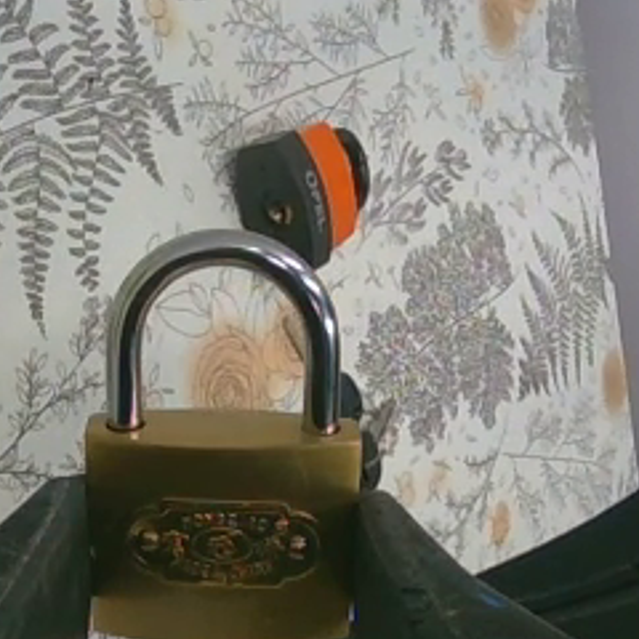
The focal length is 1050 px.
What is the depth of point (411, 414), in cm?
43.7
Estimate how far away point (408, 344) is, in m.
0.44
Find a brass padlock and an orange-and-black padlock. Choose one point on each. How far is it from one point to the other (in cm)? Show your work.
Brass padlock: at (219, 509), depth ≈ 13.6 cm
Orange-and-black padlock: at (302, 182), depth ≈ 33.6 cm
Offset across the image ≈ 8.5 cm
Depth offset = 33.6 - 13.6 = 20.0 cm
Distance = √(offset across the image² + depth offset²) = √(8.5² + 20.0²) = 21.7 cm
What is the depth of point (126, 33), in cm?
30.9
